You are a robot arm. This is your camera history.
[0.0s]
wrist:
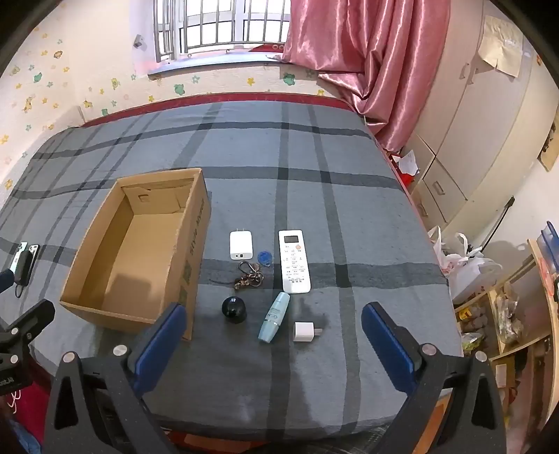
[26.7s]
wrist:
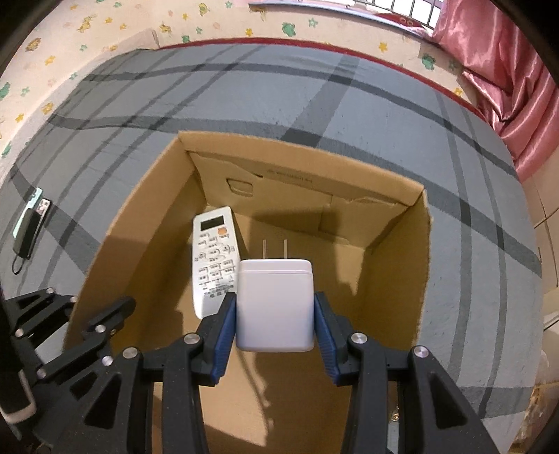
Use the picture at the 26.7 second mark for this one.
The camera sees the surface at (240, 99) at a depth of 37.2 centimetres.
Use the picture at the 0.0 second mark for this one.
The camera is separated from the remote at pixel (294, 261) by 38.7 centimetres.
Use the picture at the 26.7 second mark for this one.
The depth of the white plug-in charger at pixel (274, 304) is 10.6 centimetres.
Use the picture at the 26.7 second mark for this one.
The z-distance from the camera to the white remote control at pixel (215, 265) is 18.6 centimetres.
